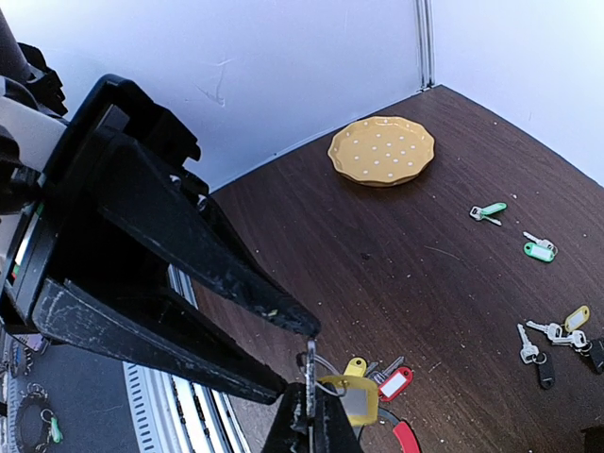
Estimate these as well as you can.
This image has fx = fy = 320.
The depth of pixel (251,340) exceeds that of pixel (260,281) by 32 cm.
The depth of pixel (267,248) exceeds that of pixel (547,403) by 25 cm.
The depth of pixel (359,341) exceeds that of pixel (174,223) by 30 cm.
